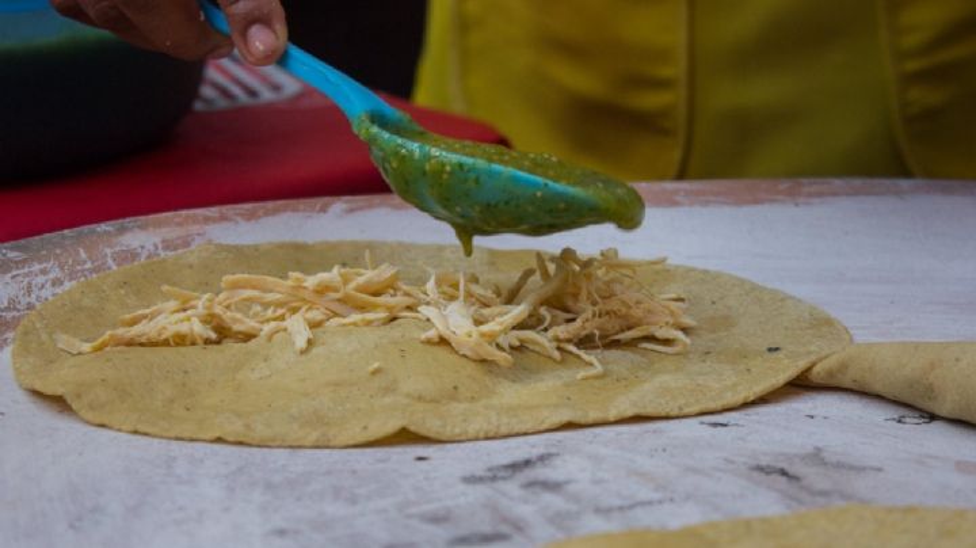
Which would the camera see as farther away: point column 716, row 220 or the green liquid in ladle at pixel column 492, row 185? point column 716, row 220
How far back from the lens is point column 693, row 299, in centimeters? 74.5 centimeters
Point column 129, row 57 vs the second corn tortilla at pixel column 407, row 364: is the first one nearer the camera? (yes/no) no
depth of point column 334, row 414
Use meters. 0.626 meters
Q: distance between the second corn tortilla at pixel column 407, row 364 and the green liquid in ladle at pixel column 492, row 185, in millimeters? 63 millimeters
